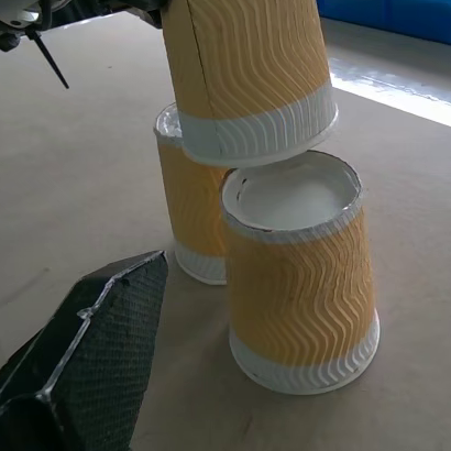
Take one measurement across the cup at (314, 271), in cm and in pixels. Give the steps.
Actual span ~ 5.8 cm
Edges: (228, 282), (370, 265)
Span in the image = sqrt((370 - 228)**2 + (282 - 265)**2) = 143 px
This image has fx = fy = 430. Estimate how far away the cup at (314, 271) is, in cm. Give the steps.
Depth = focal length * actual span / span in the image = 430 * 5.8 / 143 = 17.4 cm
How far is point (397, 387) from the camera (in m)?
0.188
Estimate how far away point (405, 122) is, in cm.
36.5
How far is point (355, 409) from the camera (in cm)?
18.2
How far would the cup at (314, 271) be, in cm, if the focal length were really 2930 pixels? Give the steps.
Depth = focal length * actual span / span in the image = 2930 * 5.8 / 143 = 118.8 cm
